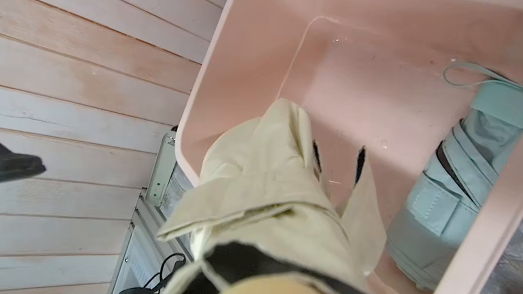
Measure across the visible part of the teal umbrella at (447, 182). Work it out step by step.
Physical span ≈ 16.3 cm
Edge pixels: (406, 275), (497, 74)
Span in pixels = √((497 - 406)² + (275 - 74)²) = 221 px
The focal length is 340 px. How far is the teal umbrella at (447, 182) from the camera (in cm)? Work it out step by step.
Depth = focal length × physical span / span in pixels = 340 × 16.3 / 221 = 25.1 cm
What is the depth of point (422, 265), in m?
0.263
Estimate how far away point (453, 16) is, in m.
0.213
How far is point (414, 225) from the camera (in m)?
0.273
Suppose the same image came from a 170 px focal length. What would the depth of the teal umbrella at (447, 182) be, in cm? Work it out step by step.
Depth = focal length × physical span / span in pixels = 170 × 16.3 / 221 = 12.5 cm
